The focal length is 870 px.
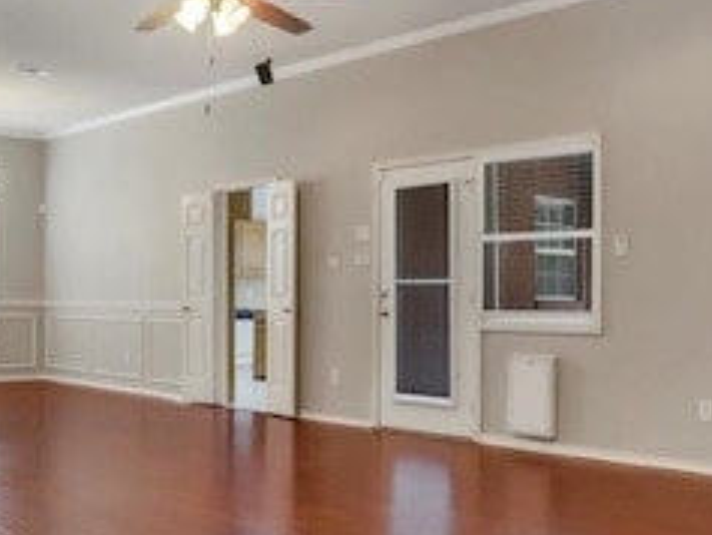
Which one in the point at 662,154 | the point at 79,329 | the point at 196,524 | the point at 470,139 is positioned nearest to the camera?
the point at 196,524

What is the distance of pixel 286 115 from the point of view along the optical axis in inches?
311

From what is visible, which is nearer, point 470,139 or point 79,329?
point 470,139

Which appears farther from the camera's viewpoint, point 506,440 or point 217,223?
point 217,223

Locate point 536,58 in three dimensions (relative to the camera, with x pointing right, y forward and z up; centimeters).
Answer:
(123, 616, 142)

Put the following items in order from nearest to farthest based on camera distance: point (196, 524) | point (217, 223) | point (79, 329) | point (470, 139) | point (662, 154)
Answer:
point (196, 524) < point (662, 154) < point (470, 139) < point (217, 223) < point (79, 329)

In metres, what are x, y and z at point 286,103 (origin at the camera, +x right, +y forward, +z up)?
(-0.63, 7.89, 1.44)

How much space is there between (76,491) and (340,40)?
413cm

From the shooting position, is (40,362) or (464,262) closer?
(464,262)

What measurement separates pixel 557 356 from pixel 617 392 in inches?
18.9

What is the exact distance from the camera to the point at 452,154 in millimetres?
6603

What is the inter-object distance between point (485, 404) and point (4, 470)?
3290 mm

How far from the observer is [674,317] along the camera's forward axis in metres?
5.39

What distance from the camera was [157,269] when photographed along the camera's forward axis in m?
9.25

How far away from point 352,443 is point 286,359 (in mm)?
1572

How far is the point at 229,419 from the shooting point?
7.60 metres

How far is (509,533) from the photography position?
3.85 m

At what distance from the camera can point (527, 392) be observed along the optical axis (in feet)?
19.5

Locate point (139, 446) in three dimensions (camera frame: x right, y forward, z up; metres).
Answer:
(-1.55, 6.09, -1.29)

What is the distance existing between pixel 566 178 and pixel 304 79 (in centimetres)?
276

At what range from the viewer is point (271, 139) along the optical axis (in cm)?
802

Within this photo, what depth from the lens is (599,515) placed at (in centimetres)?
421

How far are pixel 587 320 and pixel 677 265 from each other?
680 mm
